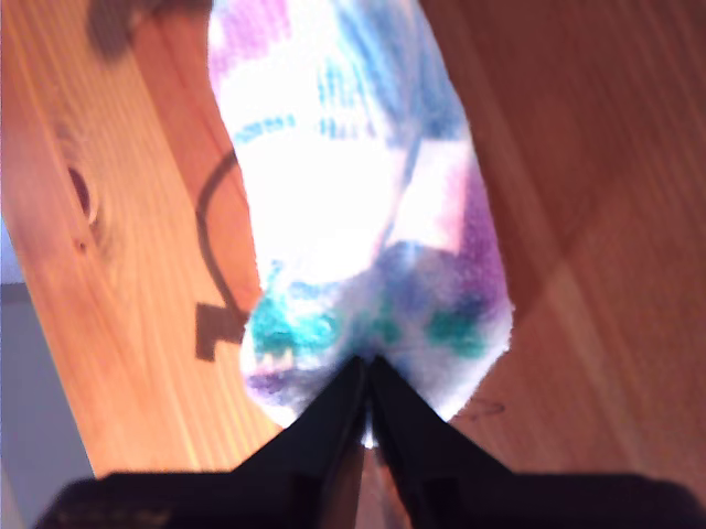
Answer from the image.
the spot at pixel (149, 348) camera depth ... 171 mm
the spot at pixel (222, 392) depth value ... 161 mm
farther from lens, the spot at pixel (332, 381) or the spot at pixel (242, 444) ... the spot at pixel (242, 444)
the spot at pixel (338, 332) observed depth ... 116 mm
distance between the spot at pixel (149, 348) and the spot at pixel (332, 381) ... 87 mm
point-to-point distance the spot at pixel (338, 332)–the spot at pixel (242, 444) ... 68 mm
